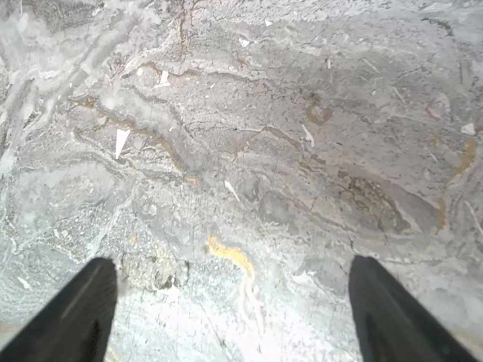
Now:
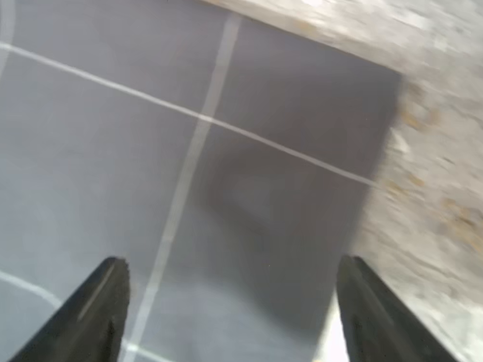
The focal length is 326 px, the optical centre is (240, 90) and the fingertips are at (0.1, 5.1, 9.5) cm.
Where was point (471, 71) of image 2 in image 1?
[351, 81]
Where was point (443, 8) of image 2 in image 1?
[329, 41]
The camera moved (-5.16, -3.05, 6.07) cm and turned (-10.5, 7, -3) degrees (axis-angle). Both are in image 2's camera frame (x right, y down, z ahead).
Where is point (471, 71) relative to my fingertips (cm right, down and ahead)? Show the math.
Same point in image 1: (351, 81)
Lens distortion: small
Corrected for the turn = (351, 81) rotated by (10.5, -7, 3) degrees = (312, 26)
Disparity in x = 312 - 471 = -159 px
Pixels from centre = 312 - 240 = 72 px
Depth = (focal length * move right - pixels from centre * move ahead) / disparity = (326 * (-5.16) - 72 * 6.07) / (-159) = (-1682.16 - 437.04) / (-159) = -2119.2 / (-159) = 13.3 cm
Right of the camera = (x - centre x) * depth / focal length = (471 - 240) * 13.3 / 326 = 9.4 cm
Down from the camera = (y - centre y) * depth / focal length = (71 - 90) * 13.3 / 326 = -0.8 cm
Offset = (right, down, depth) - fingertips = (9.4, -0.8, 13.3) - (0.1, 5.1, 9.5) = (9.3, -5.9, 3.8) cm
Between the fingers? no
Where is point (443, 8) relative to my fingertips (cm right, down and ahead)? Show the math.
Same point in image 1: (329, 41)
Lens distortion: small
Corrected for the turn = (329, 41) rotated by (10.5, -7, 3) degrees = (294, -17)
Disparity in x = 294 - 443 = -149 px
Pixels from centre = 294 - 240 = 54 px
Depth = (focal length * move right - pixels from centre * move ahead) / disparity = (326 * (-5.16) - 54 * 6.07) / (-149) = (-1682.16 - 327.78) / (-149) = -2009.94 / (-149) = 13.5 cm
Right of the camera: about 8.4 cm
Down from the camera: about -3.2 cm
Offset = (right, down, depth) - fingertips = (8.4, -3.2, 13.5) - (0.1, 5.1, 9.5) = (8.3, -8.3, 4.0) cm
Between the fingers? no
